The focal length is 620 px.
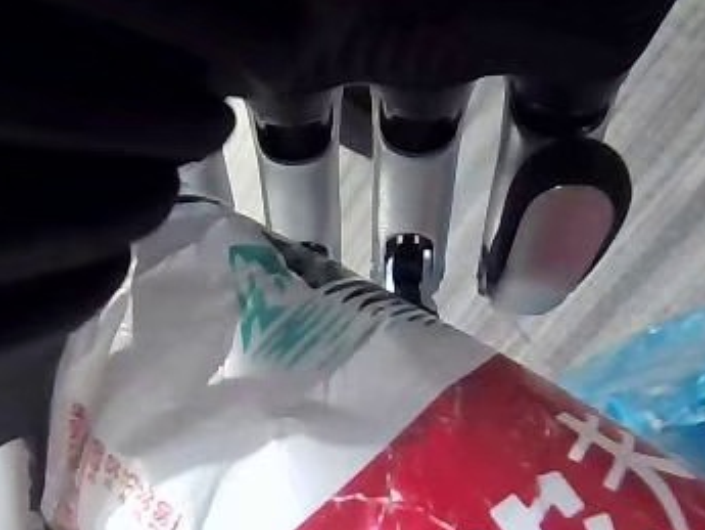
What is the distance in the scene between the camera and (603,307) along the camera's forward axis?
1.933 ft

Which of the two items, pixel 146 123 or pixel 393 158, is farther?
pixel 393 158

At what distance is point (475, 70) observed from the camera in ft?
0.247

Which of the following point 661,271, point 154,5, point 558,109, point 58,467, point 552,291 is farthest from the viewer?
point 661,271

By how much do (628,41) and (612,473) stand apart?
4.7 cm

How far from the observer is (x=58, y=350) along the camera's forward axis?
0.211 feet

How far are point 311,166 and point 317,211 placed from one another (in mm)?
11

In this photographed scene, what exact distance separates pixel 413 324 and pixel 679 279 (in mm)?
524

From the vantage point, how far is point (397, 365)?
3.13 inches

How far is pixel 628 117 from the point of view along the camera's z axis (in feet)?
2.279

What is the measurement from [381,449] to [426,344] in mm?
18

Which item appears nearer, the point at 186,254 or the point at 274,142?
the point at 186,254

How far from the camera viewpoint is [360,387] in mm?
77

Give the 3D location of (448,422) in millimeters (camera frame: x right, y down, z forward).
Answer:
(11, 19, 72)

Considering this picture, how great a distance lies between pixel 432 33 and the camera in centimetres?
6.7

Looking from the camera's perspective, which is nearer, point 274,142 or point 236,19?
point 236,19

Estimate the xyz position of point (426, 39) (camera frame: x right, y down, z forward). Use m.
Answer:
(0.007, -0.022, 0.068)

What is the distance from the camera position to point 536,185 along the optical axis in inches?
4.19

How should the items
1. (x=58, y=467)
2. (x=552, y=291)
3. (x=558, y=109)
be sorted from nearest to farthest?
(x=58, y=467)
(x=558, y=109)
(x=552, y=291)

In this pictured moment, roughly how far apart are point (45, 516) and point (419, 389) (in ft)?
0.188

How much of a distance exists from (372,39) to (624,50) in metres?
0.030

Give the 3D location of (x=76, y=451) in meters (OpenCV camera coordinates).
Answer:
(-0.039, 0.026, 0.082)

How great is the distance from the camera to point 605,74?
3.18 inches
